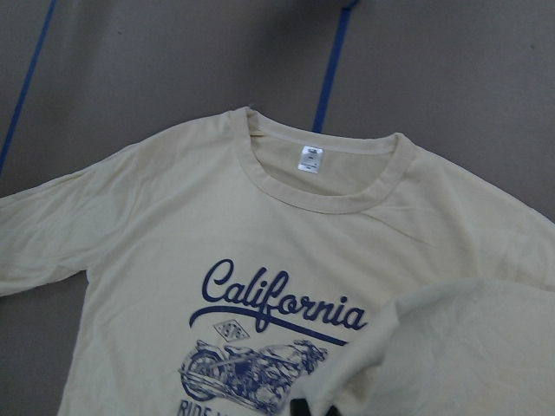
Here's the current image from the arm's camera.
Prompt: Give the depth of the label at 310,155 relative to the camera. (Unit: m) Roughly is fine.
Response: 0.42 m

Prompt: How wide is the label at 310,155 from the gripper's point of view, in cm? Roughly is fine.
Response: 2 cm

